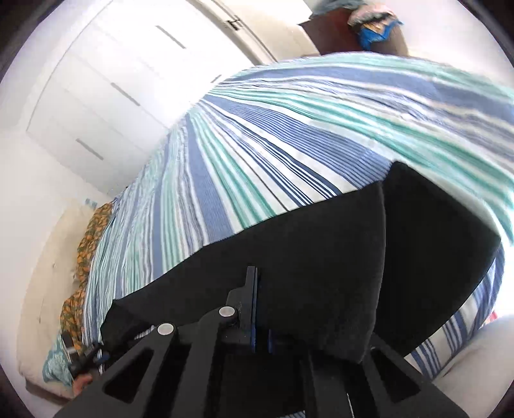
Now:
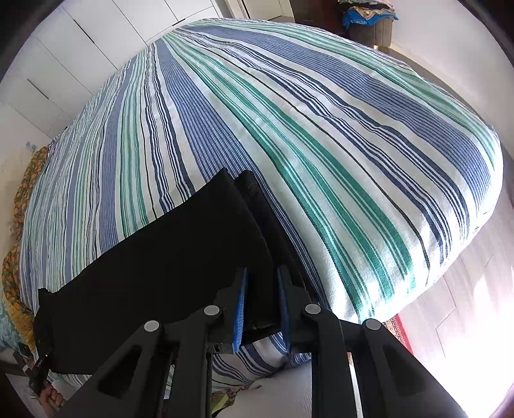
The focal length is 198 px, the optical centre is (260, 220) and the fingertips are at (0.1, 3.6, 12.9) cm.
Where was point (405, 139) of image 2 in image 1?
[483, 120]
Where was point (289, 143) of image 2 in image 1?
[415, 144]
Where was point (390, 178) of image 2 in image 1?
[489, 148]
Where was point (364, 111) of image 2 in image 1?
[447, 109]
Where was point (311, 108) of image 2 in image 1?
[412, 115]
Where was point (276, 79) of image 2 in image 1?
[370, 99]
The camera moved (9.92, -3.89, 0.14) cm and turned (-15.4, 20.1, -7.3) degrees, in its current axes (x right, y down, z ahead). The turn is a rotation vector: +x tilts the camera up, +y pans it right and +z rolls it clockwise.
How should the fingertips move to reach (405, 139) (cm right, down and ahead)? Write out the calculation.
Match in image 1: (483, 120)
Lens distortion: too large to triangulate
Estimated depth ≈ 14.6 cm
Right of the camera ≈ 14.6 cm
Down from the camera ≈ -8.2 cm
Offset = (right, down, depth) − fingertips = (14.6, -8.2, 14.6) − (0.1, 3.6, 12.9) = (14.5, -11.8, 1.7) cm
Would closing now pinch that exact spot? no
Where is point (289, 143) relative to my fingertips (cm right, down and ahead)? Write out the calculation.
Match in image 1: (415, 144)
Lens distortion: too large to triangulate
Estimated depth ≈ 18.7 cm
Right of the camera ≈ 3.0 cm
Down from the camera ≈ -7.8 cm
Offset = (right, down, depth) − fingertips = (3.0, -7.8, 18.7) − (0.1, 3.6, 12.9) = (2.9, -11.4, 5.8) cm
Would closing now pinch that exact spot? no
